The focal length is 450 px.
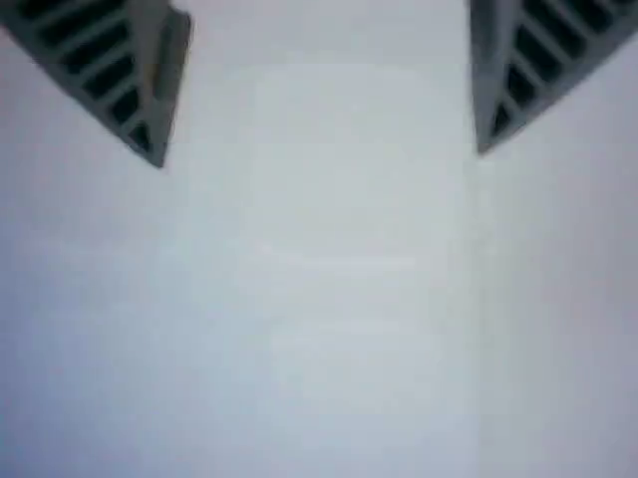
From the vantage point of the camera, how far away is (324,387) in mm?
249

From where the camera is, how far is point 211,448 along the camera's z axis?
24.8 cm

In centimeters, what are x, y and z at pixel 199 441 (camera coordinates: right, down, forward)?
(-5.9, 11.4, 24.8)

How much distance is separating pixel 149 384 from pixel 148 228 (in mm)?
86

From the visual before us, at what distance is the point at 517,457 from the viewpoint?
0.245m

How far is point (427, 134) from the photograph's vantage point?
260 millimetres

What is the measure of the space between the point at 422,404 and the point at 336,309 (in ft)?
0.227

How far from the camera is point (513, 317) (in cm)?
25.2

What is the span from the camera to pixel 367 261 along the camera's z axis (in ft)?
0.835

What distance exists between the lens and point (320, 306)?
0.253 m

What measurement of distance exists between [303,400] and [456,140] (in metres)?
0.169

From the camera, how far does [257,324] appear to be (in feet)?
0.827

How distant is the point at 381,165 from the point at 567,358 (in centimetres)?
14.7

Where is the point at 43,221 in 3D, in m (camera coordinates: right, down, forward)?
(-0.149, -0.007, 0.256)

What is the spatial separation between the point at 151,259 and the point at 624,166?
0.272 metres

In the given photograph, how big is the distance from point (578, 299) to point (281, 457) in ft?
0.607

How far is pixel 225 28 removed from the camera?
0.264 metres

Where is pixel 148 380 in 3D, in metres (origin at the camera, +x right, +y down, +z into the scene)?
(-0.088, 0.081, 0.250)
